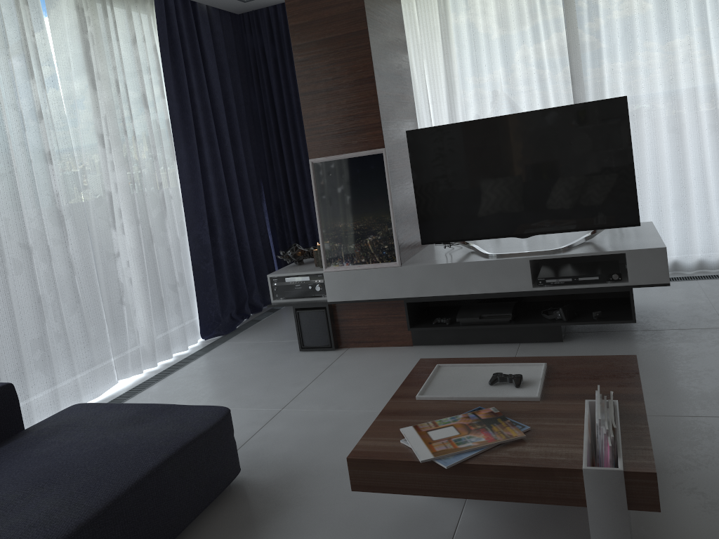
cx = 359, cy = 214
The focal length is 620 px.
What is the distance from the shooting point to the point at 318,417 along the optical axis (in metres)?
2.90

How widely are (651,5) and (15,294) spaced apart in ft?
14.6

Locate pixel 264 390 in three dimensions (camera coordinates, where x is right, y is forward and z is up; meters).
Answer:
(-0.52, 3.37, -0.96)

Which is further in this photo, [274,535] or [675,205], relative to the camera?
[675,205]

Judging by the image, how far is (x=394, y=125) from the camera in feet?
12.6

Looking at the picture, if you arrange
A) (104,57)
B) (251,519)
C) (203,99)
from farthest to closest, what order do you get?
(203,99)
(104,57)
(251,519)

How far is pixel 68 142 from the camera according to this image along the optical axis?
3.59 m

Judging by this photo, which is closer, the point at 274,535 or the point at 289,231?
the point at 274,535

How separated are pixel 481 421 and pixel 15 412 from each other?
1.84 metres

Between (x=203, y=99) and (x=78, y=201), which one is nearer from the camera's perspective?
(x=78, y=201)

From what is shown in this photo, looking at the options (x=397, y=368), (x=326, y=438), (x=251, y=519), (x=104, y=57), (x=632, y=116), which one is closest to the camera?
(x=251, y=519)

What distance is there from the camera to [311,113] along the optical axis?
3.77 meters

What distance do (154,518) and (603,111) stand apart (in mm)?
2831

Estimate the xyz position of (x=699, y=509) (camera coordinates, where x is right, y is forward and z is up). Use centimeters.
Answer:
(101, 184, -88)

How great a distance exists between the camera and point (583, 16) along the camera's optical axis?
455 centimetres

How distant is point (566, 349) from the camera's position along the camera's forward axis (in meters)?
3.31

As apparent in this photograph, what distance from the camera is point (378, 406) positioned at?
2.93 m

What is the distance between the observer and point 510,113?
15.8ft

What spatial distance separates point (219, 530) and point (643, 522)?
1.35 m

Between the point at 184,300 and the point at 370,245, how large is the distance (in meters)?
1.57

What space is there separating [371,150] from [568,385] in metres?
1.97

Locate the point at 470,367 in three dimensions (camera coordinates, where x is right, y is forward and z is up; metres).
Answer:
(0.41, 2.31, -0.57)

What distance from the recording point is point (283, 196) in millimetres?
5530
